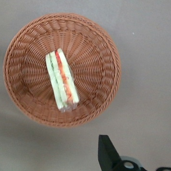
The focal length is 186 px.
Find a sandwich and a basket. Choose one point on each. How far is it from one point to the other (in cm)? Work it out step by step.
Sandwich: at (62, 81), depth ≈ 43.1 cm
Basket: at (20, 42), depth ≈ 46.1 cm
Gap across the image ≈ 14.1 cm
Depth gap = 46.1 − 43.1 = 3.0 cm
Distance = √(gap across the image² + depth gap²) = √(14.1² + 3.0²) = 14.4 cm
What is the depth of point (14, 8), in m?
0.48
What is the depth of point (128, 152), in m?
0.58
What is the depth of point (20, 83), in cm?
51.4
